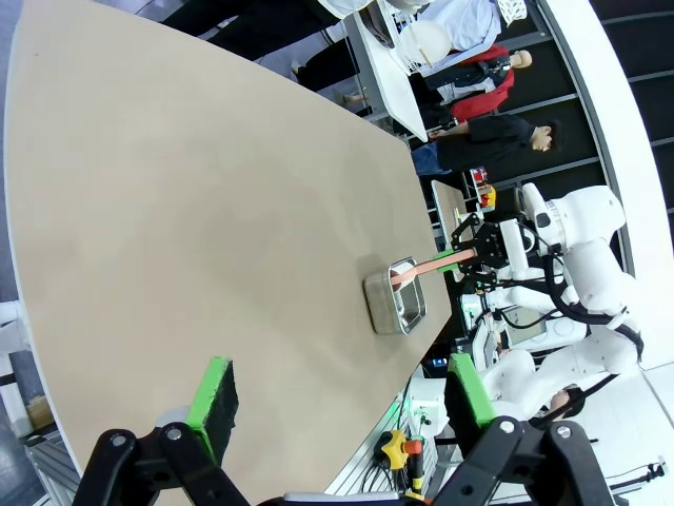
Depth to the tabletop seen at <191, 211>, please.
around 35.7 cm
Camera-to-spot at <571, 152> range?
around 403.7 cm
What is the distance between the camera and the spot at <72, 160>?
around 24.7 cm
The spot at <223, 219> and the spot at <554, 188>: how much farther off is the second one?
around 382.0 cm
